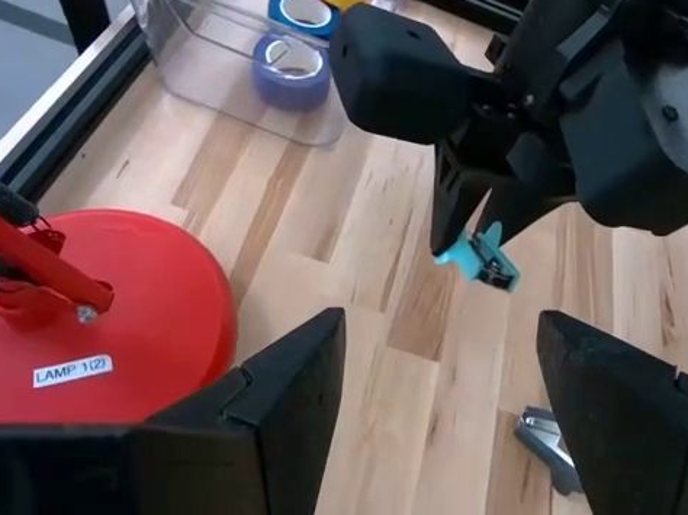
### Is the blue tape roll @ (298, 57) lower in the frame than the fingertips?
Nope.

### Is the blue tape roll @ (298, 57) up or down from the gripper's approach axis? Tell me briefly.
Move the gripper up.

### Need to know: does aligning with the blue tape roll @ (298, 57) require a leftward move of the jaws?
yep

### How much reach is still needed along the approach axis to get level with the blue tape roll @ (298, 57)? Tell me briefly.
Roughly 0.255 m.

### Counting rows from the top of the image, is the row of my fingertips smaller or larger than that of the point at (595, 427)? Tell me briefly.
The row number is smaller for the fingertips.

